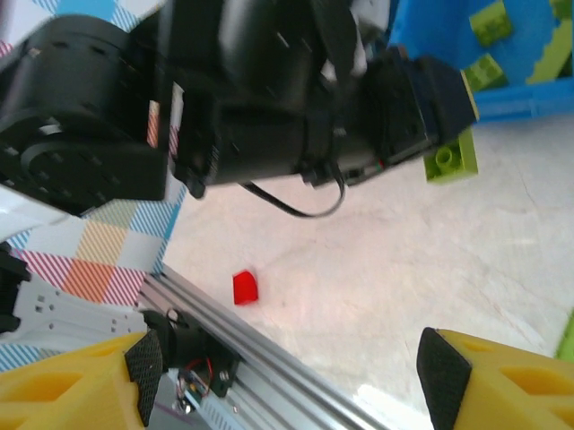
### Is 0.82 metres more than the distance from the fingertips to the bright blue two-compartment plastic bin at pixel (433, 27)? True or false?
true

### Is 0.8 metres more than the distance from the fingertips to the green brick at pixel (491, 24)? True or false?
true

